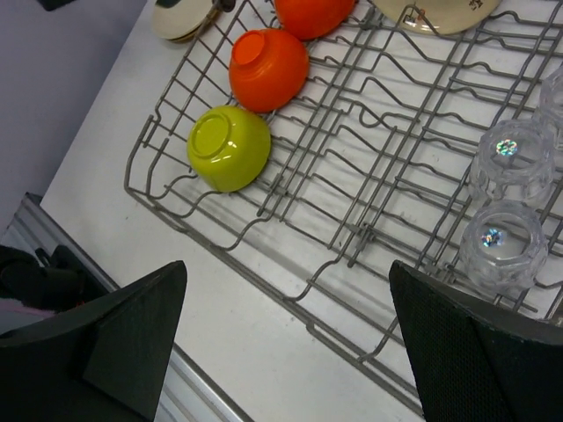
Question: Splitting the photo down the middle, which half would be safe to throw away if the part of the round beige plate at (450, 17) is needed, left or right?
Answer: left

Question: If you push the round beige plate at (450, 17) toward the centre of the photo, on which side of it are you, left or right?
Answer: right

